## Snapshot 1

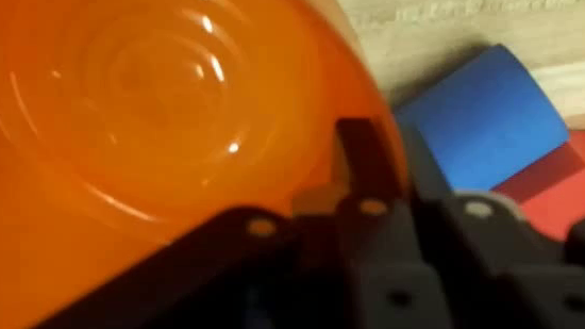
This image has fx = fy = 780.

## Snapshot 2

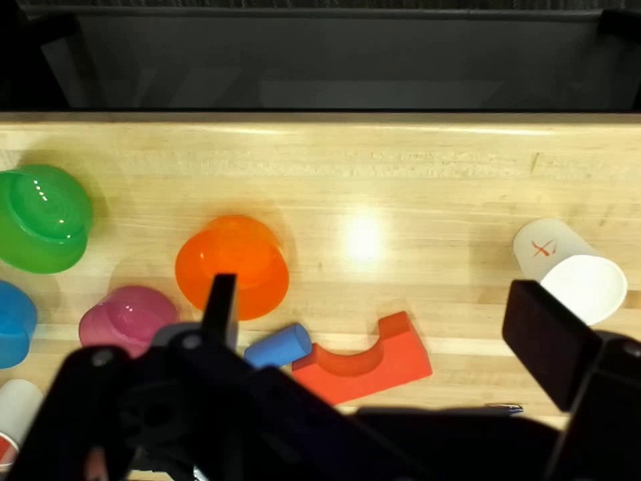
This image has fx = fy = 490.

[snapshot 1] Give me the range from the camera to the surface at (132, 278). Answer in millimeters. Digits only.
106

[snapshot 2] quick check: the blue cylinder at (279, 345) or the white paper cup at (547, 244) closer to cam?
white paper cup

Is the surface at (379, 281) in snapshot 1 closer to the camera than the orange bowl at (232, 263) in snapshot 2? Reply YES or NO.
YES

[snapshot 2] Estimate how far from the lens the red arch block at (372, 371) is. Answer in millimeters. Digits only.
579

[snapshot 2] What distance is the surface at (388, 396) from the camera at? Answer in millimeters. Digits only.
660

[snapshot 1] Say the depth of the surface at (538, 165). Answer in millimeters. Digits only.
268

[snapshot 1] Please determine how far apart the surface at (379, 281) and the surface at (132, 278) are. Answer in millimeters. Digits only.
33

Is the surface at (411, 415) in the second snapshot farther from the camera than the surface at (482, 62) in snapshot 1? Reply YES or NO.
NO

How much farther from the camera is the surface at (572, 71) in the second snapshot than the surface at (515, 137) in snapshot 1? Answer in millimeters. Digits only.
1150

